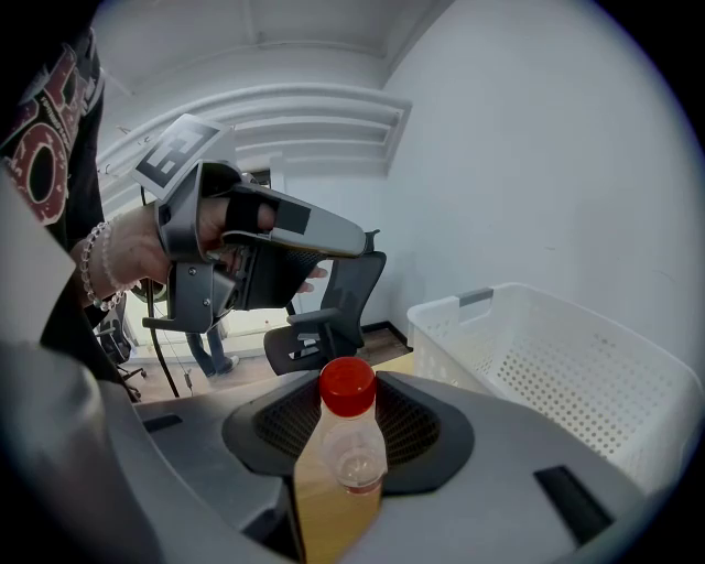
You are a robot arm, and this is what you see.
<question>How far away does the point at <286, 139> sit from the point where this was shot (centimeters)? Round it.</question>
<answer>Depth: 108 centimeters.</answer>
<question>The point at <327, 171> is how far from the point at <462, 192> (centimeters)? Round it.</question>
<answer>108 centimeters or so.</answer>
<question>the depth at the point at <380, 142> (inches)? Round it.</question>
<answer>49 inches or so.</answer>
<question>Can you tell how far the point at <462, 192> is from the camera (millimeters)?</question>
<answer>Estimated at 710 millimeters.</answer>
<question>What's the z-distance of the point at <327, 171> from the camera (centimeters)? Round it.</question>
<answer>About 125 centimeters from the camera.</answer>
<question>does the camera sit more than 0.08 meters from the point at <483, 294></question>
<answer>yes</answer>
